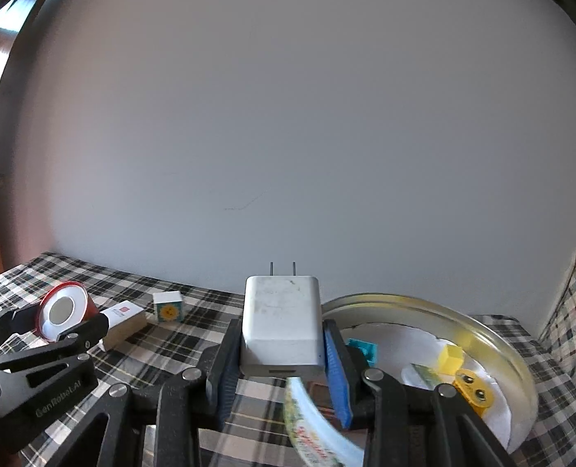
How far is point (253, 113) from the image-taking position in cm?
34.2

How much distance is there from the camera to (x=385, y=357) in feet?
0.848

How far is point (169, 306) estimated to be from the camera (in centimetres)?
28.6

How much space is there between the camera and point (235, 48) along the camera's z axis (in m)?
0.316

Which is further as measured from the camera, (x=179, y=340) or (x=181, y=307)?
(x=181, y=307)

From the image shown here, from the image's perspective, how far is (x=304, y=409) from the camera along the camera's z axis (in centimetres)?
13.2

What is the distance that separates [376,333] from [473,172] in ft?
0.995

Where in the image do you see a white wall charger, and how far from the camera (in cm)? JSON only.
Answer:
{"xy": [281, 325], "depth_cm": 10.1}

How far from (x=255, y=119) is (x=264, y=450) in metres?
0.392

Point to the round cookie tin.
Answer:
(514, 382)

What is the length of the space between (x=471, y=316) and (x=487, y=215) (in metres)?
0.194

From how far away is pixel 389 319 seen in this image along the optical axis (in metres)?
0.309

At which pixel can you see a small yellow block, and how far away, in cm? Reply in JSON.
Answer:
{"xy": [452, 358], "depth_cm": 21.9}

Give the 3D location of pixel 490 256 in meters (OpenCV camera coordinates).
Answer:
(0.370, 0.029, 0.350)

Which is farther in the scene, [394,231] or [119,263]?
[119,263]

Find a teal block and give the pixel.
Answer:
[364,350]

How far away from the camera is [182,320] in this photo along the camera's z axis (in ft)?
0.979

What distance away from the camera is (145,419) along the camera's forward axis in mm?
53

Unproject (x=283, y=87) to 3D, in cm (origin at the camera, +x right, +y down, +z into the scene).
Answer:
(-0.5, -21.7, 32.8)

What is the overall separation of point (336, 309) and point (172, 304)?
0.667 feet

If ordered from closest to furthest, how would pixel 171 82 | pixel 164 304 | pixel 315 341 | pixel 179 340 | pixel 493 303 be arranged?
1. pixel 315 341
2. pixel 179 340
3. pixel 164 304
4. pixel 171 82
5. pixel 493 303
